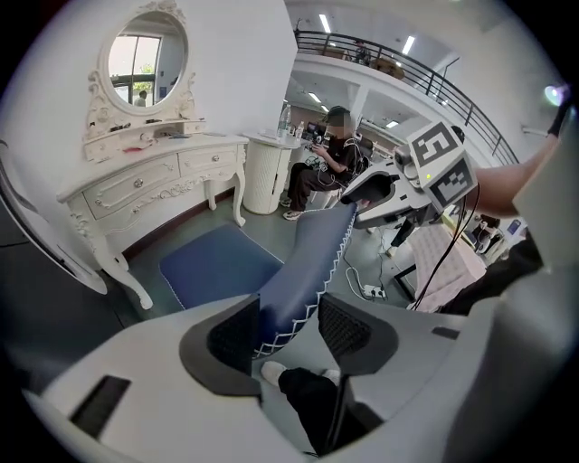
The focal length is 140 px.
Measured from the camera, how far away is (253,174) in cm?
116.7

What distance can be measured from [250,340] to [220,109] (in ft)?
4.557

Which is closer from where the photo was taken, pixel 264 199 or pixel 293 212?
pixel 264 199

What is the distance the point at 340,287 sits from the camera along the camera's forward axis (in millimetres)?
1042

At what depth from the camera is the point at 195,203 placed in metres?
1.141

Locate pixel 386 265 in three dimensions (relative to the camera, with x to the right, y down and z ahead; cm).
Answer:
(114.5, 42.2, 137.6)

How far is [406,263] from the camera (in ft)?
4.945

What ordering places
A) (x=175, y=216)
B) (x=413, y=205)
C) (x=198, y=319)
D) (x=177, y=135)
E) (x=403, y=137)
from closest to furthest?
(x=198, y=319) < (x=413, y=205) < (x=177, y=135) < (x=175, y=216) < (x=403, y=137)

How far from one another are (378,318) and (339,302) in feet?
0.083

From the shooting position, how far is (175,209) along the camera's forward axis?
95.8 centimetres

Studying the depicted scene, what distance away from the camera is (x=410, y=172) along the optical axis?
0.133m

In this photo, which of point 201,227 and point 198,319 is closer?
point 198,319

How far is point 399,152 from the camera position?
0.135m

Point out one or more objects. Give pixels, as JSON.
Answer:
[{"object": "backrest", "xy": [311, 263]}]

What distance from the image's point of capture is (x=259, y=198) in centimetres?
131.4

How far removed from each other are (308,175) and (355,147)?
532 millimetres

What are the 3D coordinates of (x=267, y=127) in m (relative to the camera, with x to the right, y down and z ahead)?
(-0.279, -1.327, 1.513)

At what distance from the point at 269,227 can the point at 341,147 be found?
3.433 feet
